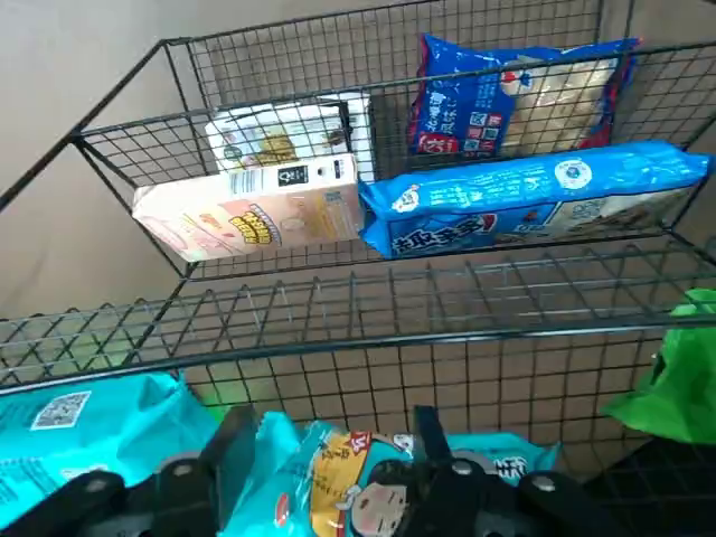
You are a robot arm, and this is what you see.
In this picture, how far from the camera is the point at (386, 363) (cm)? 60.2 cm.
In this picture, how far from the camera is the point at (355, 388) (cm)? 62.8 cm.
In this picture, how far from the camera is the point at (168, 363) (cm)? 14.2 cm.
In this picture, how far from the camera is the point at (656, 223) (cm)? 31.4 cm.
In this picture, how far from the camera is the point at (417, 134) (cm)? 42.6 cm.
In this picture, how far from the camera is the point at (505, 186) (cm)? 28.2 cm.
